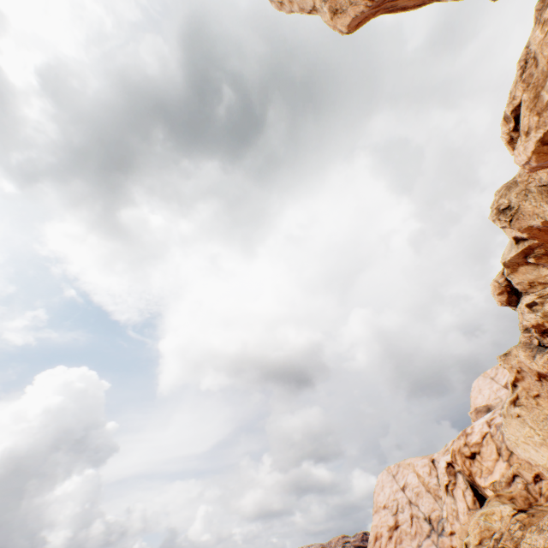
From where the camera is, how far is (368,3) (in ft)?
47.5

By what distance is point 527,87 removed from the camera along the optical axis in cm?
1194

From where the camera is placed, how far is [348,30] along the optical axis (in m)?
17.5

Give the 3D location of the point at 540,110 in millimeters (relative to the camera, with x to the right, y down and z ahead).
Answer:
(10434, -6415, 10719)

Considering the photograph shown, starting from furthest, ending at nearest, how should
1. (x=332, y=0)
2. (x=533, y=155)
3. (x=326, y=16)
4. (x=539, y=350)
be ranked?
1. (x=539, y=350)
2. (x=326, y=16)
3. (x=332, y=0)
4. (x=533, y=155)

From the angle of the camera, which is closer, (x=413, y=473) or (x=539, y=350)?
(x=539, y=350)

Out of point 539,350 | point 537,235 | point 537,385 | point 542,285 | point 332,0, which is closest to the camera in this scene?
point 332,0

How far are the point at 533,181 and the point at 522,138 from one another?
25.6 feet

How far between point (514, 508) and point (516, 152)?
1754 inches

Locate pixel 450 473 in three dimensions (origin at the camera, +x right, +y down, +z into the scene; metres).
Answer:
(35.79, 40.47, 55.47)

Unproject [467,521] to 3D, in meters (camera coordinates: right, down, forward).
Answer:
(28.06, 35.89, 39.81)

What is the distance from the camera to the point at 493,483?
134 feet

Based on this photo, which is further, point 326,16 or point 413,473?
point 413,473

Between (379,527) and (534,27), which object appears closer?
(534,27)

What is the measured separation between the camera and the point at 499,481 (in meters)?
40.1

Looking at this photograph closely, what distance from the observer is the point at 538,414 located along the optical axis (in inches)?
1209

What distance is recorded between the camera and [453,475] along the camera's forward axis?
5488cm

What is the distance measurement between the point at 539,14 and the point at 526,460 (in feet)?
144

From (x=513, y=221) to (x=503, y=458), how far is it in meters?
46.8

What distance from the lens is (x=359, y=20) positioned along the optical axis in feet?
55.3

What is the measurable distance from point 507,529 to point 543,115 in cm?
4483

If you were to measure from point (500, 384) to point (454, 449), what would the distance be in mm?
28841

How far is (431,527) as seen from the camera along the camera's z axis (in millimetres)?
63875
